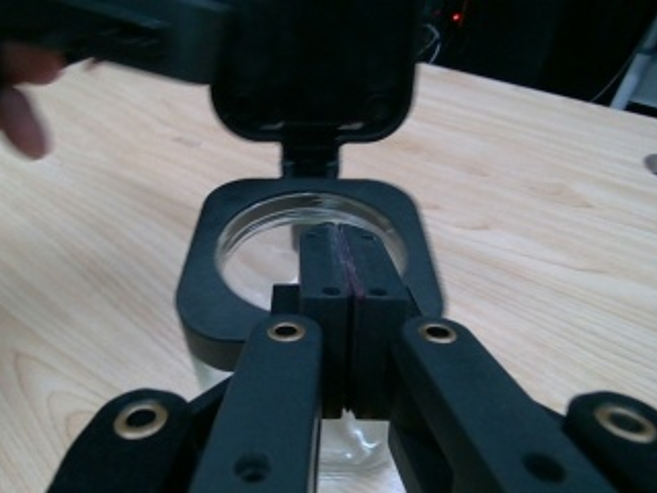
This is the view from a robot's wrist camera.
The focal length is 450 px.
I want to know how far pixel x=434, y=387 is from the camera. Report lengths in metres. 0.060 m
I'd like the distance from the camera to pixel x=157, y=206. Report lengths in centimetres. 28.2 cm
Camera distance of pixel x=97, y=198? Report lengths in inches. 11.3 in
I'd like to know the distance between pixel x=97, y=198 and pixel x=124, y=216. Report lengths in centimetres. 3.1 cm
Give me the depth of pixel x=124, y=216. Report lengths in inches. 10.7 in
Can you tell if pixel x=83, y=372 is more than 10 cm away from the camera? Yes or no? yes
